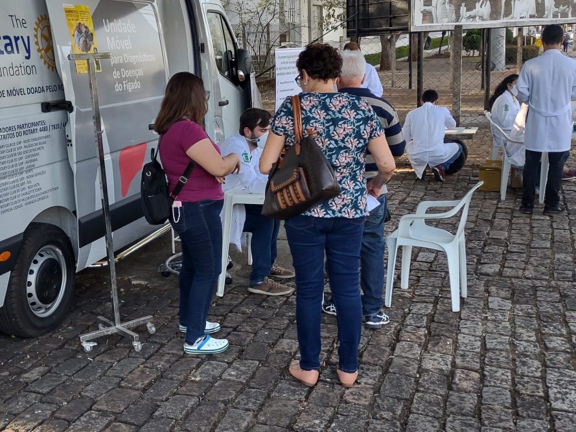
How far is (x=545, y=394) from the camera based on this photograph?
4.11 meters

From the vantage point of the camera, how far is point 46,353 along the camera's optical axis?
447 centimetres

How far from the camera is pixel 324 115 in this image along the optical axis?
3.78 meters

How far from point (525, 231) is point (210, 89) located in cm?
318

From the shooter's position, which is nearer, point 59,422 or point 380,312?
point 59,422

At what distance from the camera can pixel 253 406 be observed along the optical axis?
389 centimetres

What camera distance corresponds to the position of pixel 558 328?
503 centimetres

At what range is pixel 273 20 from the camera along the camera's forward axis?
75.8 ft

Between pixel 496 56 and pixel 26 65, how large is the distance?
70.8 ft

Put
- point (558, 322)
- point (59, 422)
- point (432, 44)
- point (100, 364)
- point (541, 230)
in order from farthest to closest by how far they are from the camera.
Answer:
1. point (432, 44)
2. point (541, 230)
3. point (558, 322)
4. point (100, 364)
5. point (59, 422)

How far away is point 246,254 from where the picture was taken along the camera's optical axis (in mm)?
6597

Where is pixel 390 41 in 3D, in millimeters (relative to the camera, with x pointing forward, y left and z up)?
(23252, -3042, 5233)

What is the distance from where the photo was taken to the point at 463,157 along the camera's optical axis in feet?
31.6

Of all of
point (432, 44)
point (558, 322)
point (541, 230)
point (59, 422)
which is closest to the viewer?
point (59, 422)

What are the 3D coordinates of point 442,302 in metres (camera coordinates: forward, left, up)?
(5.48, -1.06, -0.59)

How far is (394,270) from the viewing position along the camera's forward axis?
5.90 m

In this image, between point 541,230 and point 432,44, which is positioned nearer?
point 541,230

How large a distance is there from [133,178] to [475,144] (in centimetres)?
827

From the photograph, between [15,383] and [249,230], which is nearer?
[15,383]

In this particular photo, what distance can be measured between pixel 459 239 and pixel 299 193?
2.05m

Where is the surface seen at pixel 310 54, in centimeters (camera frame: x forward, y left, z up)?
(384, -11, 81)

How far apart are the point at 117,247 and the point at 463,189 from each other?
16.4ft

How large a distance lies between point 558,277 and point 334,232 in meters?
2.83
